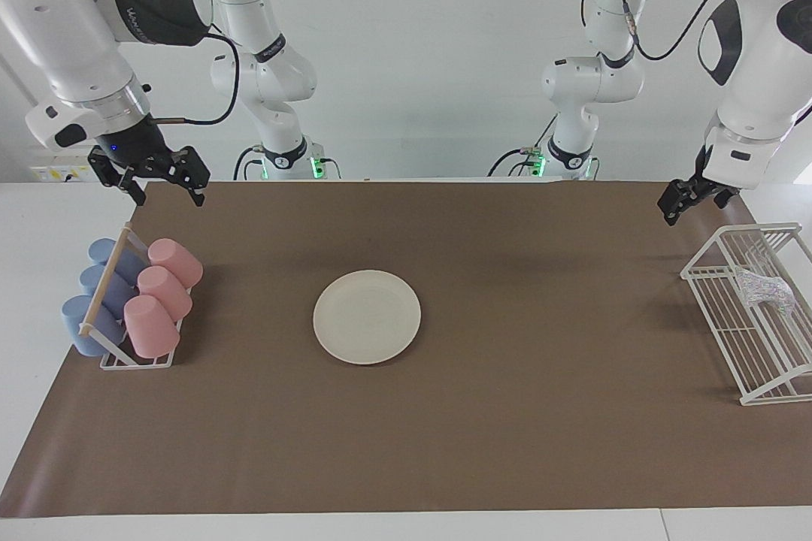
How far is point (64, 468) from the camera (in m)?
0.812
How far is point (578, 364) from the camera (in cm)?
94.7
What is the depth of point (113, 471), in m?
0.811
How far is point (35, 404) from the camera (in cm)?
87.6
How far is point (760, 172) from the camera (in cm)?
56.8
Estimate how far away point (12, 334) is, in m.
0.961
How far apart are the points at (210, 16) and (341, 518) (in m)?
0.769
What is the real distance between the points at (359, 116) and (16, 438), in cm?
140.2
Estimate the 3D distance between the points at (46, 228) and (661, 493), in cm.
145.7
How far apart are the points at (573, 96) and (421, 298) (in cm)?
63.0
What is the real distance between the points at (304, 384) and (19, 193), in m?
0.957
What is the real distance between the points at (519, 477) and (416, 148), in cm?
144.7
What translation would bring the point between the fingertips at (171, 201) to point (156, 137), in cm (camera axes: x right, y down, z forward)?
4.1, -6.9, -10.9
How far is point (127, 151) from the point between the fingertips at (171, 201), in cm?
14.0
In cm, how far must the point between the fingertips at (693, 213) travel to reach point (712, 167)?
20.7
